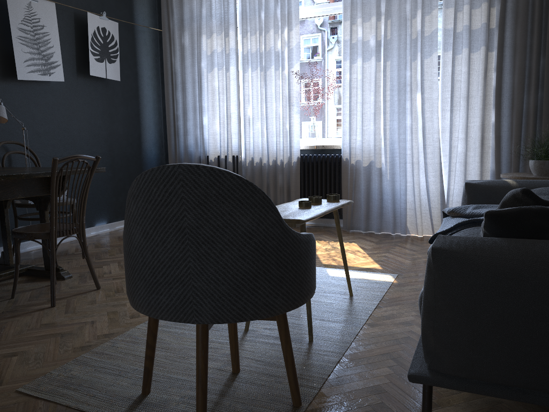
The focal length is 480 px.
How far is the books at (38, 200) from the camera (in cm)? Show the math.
Edges: (21, 199), (62, 195)
True span ≈ 32.0 cm
Span in the image = √((62 − 21)² + (199 − 195)²) = 41 px
Distance from the camera = focal length × true span ÷ span in the image = 480 × 32.0 ÷ 41 = 374.6 cm
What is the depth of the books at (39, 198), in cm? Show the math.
Edges: (20, 200), (66, 198)
True span ≈ 36.2 cm
Span in the image = √((66 − 20)² + (200 − 198)²) = 46 px
Distance from the camera = focal length × true span ÷ span in the image = 480 × 36.2 ÷ 46 = 377.7 cm
